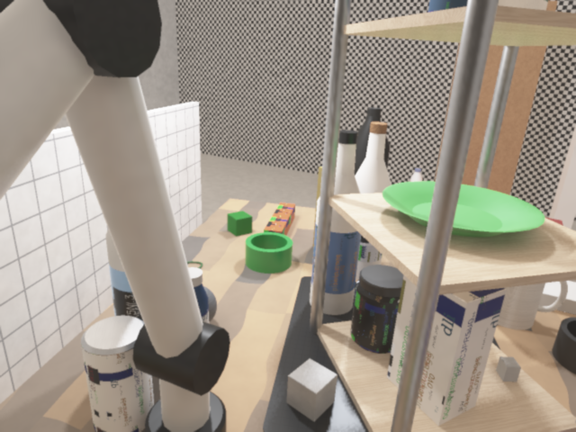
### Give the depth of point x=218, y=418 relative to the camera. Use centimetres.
about 45.0 centimeters

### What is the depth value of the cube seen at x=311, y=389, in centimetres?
about 48.3 centimeters

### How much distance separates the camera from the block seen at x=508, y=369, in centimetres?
about 55.0 centimeters

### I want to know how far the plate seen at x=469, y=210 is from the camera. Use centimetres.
about 53.6 centimeters

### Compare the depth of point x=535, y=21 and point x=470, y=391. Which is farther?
point x=470, y=391

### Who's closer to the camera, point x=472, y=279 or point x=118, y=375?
point x=472, y=279

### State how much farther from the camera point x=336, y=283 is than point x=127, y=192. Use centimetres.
about 39.2 centimeters

